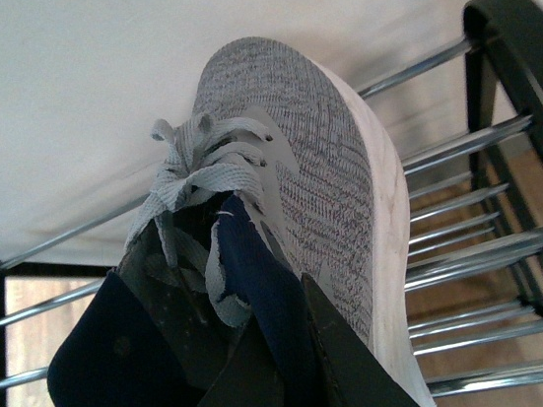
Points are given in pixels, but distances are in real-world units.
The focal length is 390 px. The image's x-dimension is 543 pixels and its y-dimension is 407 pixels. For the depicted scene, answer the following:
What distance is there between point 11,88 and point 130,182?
153 mm

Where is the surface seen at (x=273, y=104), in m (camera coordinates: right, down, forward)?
(0.001, -0.042, 0.166)

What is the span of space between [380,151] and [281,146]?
1.70 inches

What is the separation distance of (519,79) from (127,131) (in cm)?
26.5

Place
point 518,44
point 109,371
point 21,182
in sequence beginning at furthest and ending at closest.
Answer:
point 21,182 → point 518,44 → point 109,371

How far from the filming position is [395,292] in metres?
0.135

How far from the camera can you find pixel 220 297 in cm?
9.4

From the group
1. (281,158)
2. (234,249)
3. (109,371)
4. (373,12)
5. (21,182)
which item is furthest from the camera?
(21,182)

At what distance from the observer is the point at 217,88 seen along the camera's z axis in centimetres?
19.7

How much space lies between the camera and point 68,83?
252mm

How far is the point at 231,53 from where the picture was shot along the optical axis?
0.206 meters

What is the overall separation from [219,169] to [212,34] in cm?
17.8

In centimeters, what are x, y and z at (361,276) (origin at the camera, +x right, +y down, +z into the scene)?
(2.8, 2.3, 12.3)

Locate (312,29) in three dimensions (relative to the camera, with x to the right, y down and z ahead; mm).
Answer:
(28, -119, 265)

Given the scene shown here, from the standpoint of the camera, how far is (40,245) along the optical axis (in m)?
0.443

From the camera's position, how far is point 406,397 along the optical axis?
62mm

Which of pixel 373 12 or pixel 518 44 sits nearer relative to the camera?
pixel 518 44

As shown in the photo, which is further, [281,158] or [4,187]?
[4,187]

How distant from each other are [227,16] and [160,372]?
20.8cm

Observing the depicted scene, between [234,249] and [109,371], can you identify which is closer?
[234,249]

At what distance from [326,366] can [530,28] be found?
18.1 cm

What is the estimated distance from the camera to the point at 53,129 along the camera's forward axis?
0.946 ft

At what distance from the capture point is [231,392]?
0.061 m
